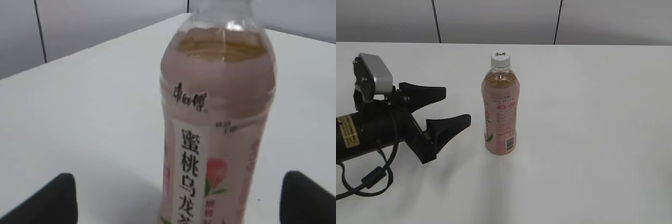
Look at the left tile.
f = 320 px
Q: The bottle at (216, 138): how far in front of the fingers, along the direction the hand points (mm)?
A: 51 millimeters
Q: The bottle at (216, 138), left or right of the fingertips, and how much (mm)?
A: right: 21 millimeters
